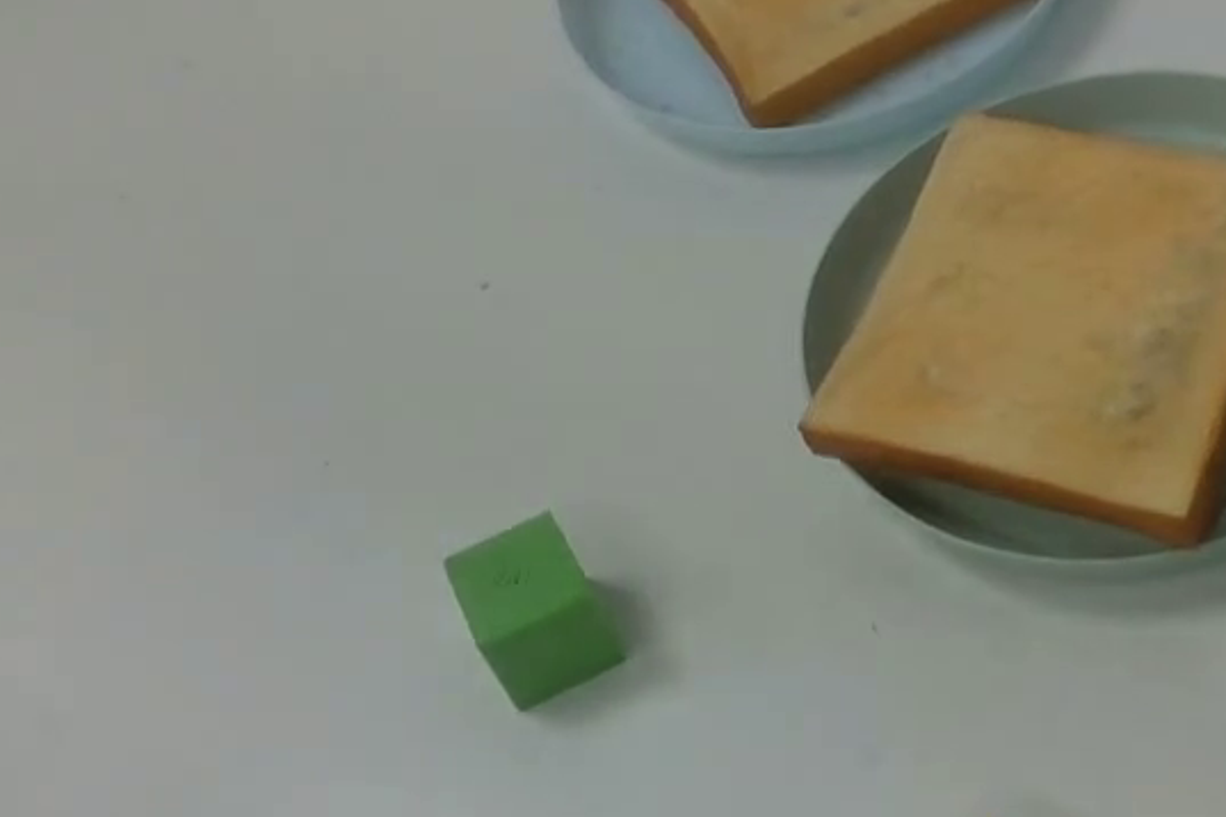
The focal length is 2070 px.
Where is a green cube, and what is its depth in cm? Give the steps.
Position in the image: (535, 612)
Edges: (496, 536), (571, 687)
Size in the image = √((571 − 496)² + (687 − 536)²) = 169 px
True size ≈ 4.8 cm
Depth = focal length × true size ÷ size in the image = 2070 × 4.8 ÷ 169 = 58.8 cm
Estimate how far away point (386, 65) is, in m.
0.768
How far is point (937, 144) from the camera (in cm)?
65.4
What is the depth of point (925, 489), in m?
0.603
